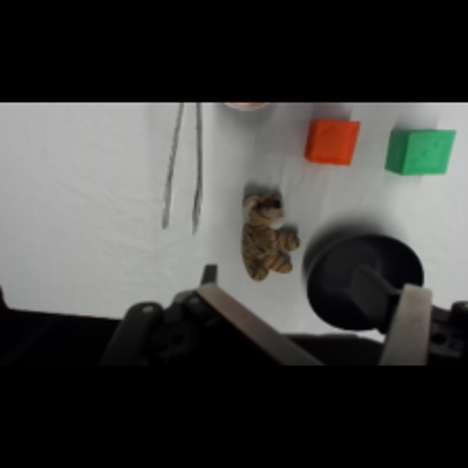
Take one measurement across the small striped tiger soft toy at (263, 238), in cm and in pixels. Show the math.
Real size ≈ 8.7 cm
Edge pixels: (243, 238), (297, 238)
Apparent size = 297 - 243 = 54 px
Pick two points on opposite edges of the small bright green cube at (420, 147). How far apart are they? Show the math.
Real size ≈ 5.5 cm
Edge pixels: (420, 130), (420, 174)
Apparent size = 174 - 130 = 44 px
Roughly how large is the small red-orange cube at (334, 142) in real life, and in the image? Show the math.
Real size ≈ 5.9 cm
Edge pixels: (308, 140), (354, 144)
Apparent size = sqrt((354 - 308)^2 + (144 - 140)^2) = 46 px
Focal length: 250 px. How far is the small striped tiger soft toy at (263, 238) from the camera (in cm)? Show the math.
Depth = focal length * real size / apparent size = 250 * 8.7 / 54 = 40.3 cm
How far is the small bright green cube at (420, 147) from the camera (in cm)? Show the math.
Depth = focal length * real size / apparent size = 250 * 5.5 / 44 = 31.2 cm
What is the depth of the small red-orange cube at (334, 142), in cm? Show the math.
Depth = focal length * real size / apparent size = 250 * 5.9 / 46 = 32.1 cm
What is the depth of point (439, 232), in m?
0.41
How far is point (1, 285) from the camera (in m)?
0.51
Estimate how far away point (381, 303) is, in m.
0.12
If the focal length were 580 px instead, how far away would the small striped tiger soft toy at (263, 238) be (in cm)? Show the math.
Depth = focal length * real size / apparent size = 580 * 8.7 / 54 = 93.4 cm
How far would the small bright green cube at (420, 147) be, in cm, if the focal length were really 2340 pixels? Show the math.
Depth = focal length * real size / apparent size = 2340 * 5.5 / 44 = 292.5 cm
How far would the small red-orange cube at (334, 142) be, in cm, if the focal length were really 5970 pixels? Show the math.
Depth = focal length * real size / apparent size = 5970 * 5.9 / 46 = 765.7 cm
